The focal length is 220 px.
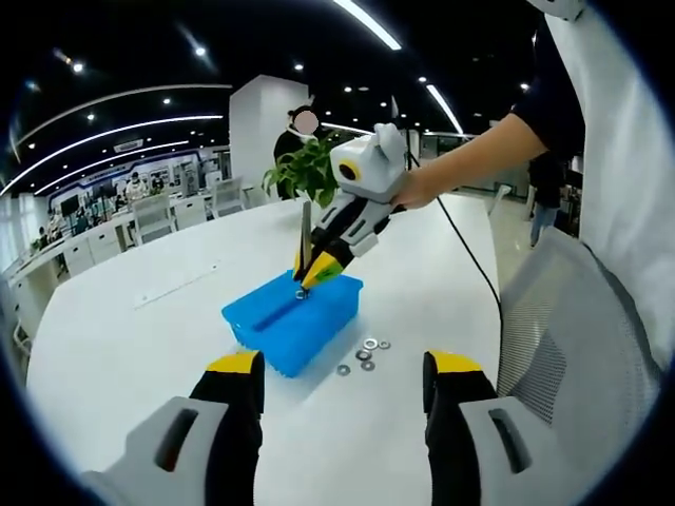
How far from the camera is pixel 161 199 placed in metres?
1.723

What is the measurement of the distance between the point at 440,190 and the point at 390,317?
0.194 m

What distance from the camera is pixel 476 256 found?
502mm

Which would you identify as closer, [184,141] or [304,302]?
[304,302]

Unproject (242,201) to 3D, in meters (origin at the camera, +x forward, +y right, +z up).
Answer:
(2.793, -1.379, 0.713)

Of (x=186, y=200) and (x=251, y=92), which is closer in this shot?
(x=186, y=200)

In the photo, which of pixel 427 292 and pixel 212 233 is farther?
pixel 212 233

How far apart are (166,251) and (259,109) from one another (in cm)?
305.0

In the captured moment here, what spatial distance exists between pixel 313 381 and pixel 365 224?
182 millimetres

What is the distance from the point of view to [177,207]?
197.5 cm

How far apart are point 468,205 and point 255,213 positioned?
4.117 feet

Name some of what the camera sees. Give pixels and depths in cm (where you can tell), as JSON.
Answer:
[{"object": "grey mesh chair", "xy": [575, 359]}, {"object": "green potted plant", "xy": [311, 172], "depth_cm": 68.0}]

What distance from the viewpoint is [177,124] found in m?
3.433

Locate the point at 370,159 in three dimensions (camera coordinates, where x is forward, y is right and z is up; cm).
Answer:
(20.8, 2.8, 9.4)

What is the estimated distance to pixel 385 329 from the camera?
0.291 meters

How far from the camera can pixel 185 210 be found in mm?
2063

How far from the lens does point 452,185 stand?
0.258 m

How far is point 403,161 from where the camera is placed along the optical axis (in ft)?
0.718
